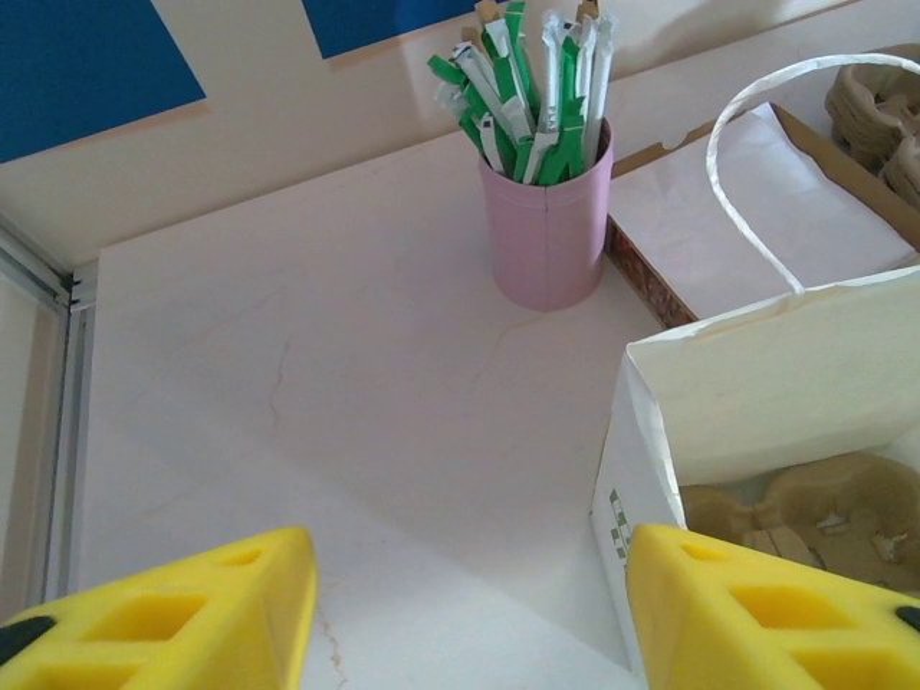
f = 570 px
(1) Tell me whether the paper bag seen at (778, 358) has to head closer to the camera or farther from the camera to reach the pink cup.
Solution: Farther
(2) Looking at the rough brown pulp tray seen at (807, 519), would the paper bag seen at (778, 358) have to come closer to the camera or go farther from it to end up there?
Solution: Farther
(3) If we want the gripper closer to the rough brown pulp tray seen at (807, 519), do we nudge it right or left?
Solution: Right
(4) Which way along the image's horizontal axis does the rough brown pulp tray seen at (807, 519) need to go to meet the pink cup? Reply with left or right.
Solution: Left
